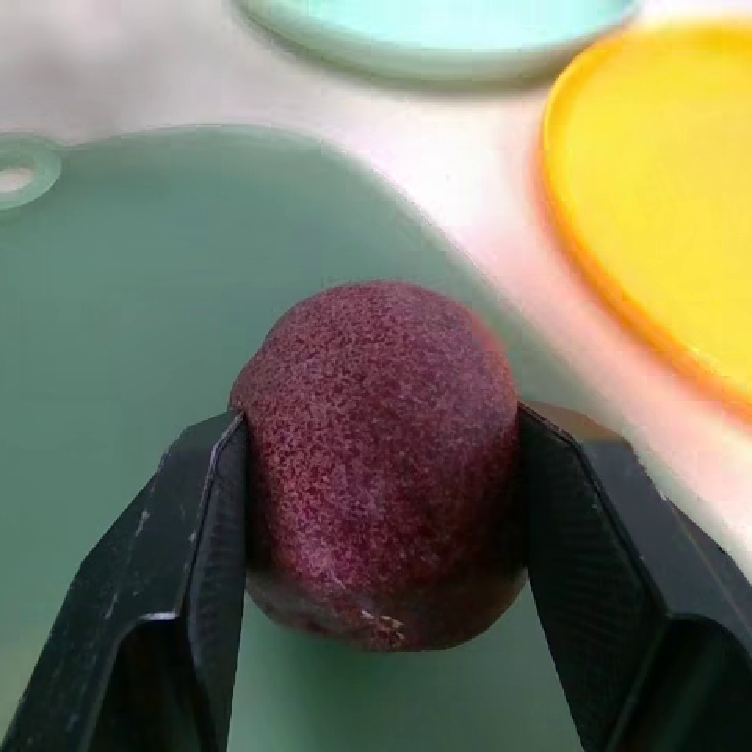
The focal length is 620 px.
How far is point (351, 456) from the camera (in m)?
0.083
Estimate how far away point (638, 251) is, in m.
0.193
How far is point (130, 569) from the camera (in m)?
0.064
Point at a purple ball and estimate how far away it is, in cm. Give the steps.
Location: (378, 456)
Endpoints: (249, 469), (516, 463)
Apparent span = sqrt((516 - 249)^2 + (469 - 463)^2) = 267 px
Physical span: about 3.8 cm
Depth = focal length * physical span / apparent span = 620 * 3.8 / 267 = 8.8 cm
